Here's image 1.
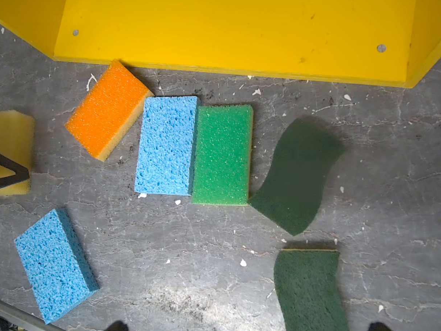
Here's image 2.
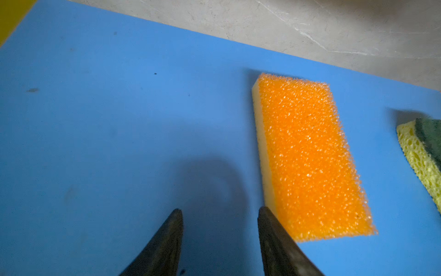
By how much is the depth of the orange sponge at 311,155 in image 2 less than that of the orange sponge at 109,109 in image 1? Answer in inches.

8.6 inches

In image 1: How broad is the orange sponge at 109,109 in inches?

3.0 inches

